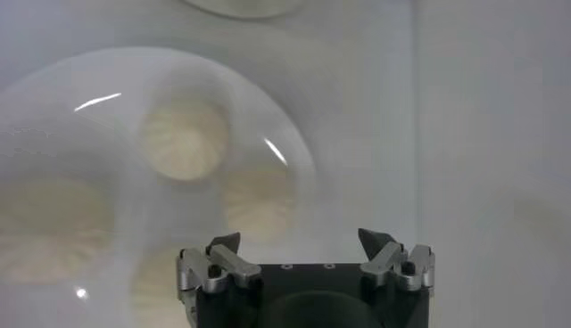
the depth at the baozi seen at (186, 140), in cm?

The depth is 28.5 cm.

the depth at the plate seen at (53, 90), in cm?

The depth is 22.8 cm.

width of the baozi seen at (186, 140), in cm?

Maybe 7.9 cm.

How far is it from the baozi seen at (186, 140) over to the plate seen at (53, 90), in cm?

Approximately 10.7 cm.

